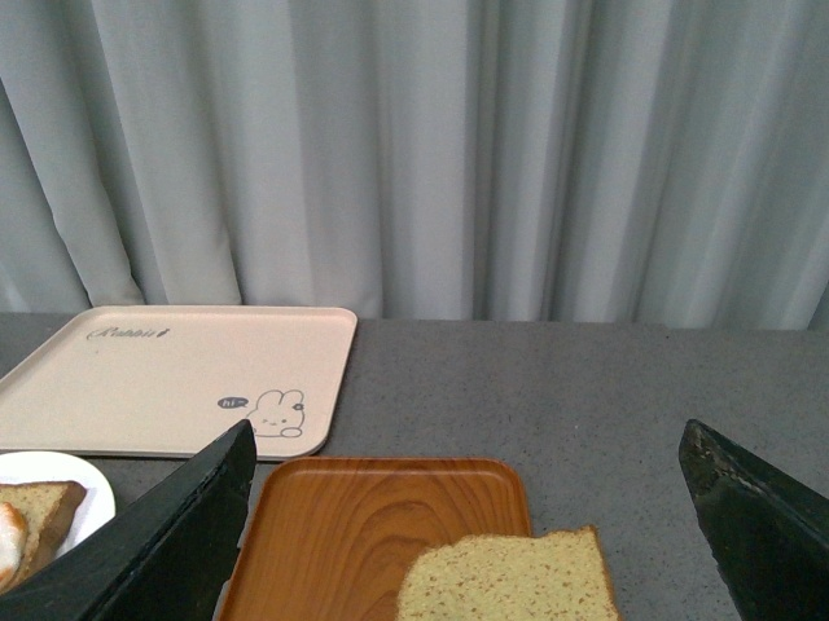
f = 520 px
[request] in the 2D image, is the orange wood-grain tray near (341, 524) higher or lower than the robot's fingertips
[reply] lower
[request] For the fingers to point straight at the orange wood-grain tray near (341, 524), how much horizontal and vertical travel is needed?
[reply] 6.7 cm to the left and 27.8 cm down
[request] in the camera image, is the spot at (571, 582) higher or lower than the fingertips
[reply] lower
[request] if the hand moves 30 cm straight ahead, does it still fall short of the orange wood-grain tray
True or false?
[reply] false
